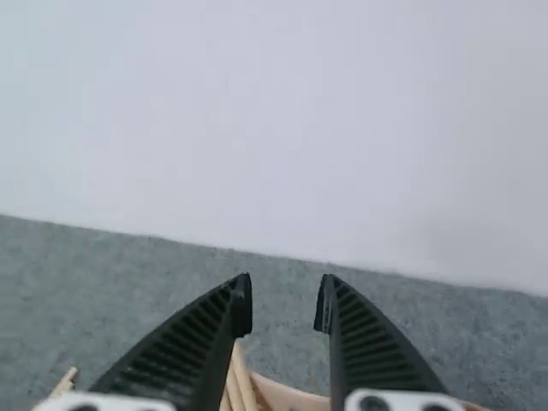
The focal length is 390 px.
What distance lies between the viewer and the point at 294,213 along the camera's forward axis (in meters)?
0.438

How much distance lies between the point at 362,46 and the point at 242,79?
0.354 ft

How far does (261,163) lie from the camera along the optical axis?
409 millimetres

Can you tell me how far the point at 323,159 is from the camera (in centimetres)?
38.9

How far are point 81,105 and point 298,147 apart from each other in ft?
0.756

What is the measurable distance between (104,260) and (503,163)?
17.62 inches

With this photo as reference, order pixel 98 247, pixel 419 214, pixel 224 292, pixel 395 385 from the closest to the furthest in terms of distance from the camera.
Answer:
pixel 395 385, pixel 224 292, pixel 419 214, pixel 98 247

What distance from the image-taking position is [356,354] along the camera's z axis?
88 millimetres

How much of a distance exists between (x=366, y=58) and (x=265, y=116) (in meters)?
0.107

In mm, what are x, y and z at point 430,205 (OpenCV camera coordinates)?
(159, 4, 389)

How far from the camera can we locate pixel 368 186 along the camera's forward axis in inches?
15.50

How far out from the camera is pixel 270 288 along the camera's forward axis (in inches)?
16.66

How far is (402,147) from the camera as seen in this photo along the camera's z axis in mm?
357

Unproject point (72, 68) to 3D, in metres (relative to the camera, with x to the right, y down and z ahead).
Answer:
(-0.192, -0.129, 0.380)

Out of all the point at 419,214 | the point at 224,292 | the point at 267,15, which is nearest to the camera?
the point at 224,292

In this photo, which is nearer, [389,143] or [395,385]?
[395,385]

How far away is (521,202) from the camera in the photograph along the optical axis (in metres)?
0.356

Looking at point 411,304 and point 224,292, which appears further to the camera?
point 411,304

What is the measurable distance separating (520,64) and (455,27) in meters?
0.055

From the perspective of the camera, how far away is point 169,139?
0.414m

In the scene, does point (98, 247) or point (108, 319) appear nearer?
point (108, 319)

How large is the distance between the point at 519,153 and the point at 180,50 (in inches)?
12.02

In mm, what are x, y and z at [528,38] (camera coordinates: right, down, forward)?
(182, -115, 272)
